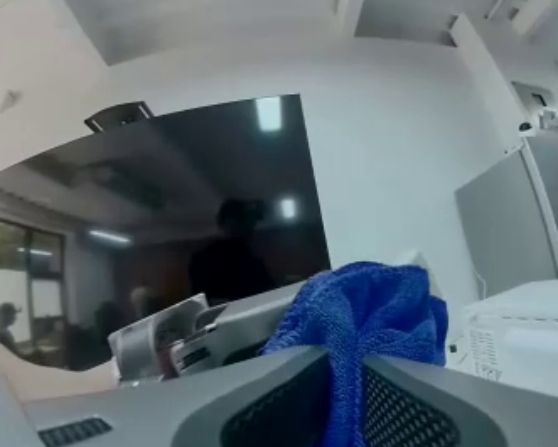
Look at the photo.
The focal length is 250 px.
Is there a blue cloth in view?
Yes
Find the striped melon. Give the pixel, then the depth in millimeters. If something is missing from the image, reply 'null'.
null
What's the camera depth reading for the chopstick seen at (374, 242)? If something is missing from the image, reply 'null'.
null
